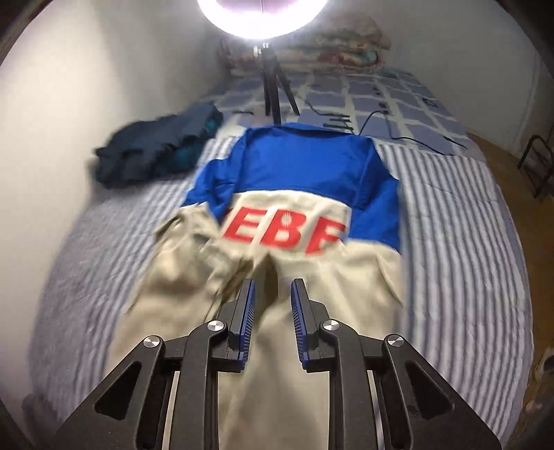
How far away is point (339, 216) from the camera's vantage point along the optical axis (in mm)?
254

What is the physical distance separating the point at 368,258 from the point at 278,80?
402 millimetres

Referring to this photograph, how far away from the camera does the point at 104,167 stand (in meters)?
0.371

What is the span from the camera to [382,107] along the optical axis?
50.1 centimetres

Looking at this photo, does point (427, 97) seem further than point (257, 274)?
Yes

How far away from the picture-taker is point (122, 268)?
0.291m

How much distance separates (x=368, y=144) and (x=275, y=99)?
227 millimetres

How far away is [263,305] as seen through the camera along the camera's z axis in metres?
0.185

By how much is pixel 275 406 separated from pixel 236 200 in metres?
0.253

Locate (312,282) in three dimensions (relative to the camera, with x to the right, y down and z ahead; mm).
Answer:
(36, 48, 187)

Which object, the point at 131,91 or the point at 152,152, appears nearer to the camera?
the point at 152,152

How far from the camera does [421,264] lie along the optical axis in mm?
213

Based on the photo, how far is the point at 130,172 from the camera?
1.175 ft

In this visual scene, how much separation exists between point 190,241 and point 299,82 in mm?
728

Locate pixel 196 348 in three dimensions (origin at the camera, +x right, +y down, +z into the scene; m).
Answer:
(-0.029, 0.045, 0.070)

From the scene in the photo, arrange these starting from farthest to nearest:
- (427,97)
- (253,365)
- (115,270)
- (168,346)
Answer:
(427,97) > (115,270) > (253,365) > (168,346)

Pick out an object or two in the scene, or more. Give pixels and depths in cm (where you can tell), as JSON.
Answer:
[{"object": "striped bed", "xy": [461, 249]}, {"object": "dark blue garment", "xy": [156, 149], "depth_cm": 34.9}, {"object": "large beige coverall", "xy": [284, 346], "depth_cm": 16.2}, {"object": "tripod", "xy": [275, 90], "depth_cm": 38.6}]

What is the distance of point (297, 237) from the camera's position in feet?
0.808
